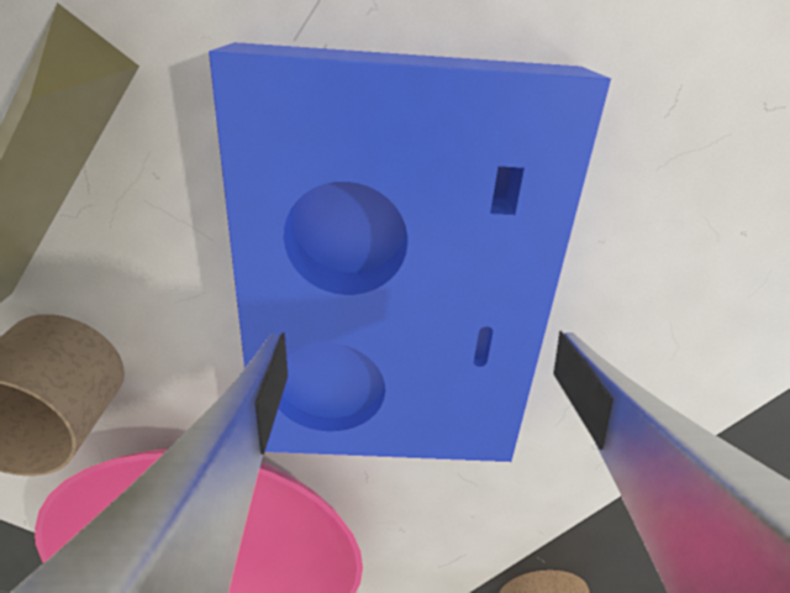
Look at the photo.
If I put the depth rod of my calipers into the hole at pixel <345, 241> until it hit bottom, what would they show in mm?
16
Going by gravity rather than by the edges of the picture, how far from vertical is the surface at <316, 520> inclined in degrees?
60
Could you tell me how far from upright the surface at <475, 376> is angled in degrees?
90
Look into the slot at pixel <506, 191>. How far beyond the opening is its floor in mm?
15
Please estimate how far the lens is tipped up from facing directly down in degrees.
31
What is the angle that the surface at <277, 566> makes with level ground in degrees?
21
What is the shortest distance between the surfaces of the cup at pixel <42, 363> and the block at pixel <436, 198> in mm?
59
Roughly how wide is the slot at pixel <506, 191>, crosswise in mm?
8
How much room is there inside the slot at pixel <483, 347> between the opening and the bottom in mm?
5
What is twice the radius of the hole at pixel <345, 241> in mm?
39
